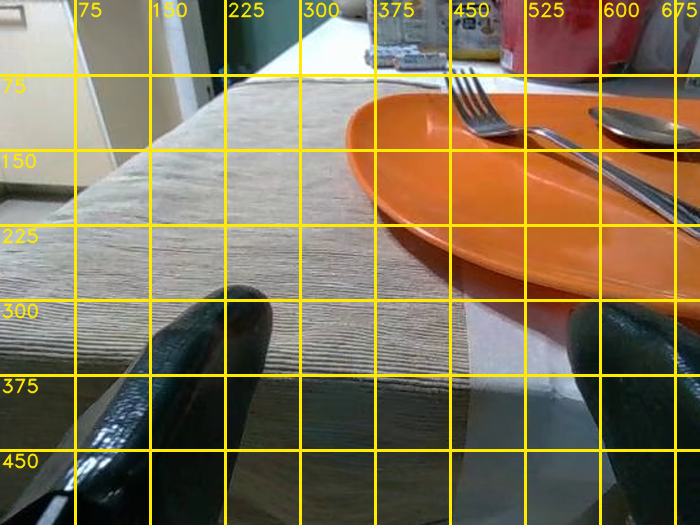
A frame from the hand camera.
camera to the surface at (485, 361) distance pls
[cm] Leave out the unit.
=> 14
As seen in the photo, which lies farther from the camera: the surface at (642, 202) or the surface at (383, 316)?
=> surface at (642, 202)
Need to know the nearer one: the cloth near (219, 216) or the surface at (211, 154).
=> cloth near (219, 216)
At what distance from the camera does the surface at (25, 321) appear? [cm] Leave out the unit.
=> 16
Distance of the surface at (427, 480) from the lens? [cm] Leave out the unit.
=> 16
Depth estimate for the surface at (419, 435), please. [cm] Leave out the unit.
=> 14
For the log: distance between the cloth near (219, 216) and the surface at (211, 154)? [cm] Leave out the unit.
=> 7
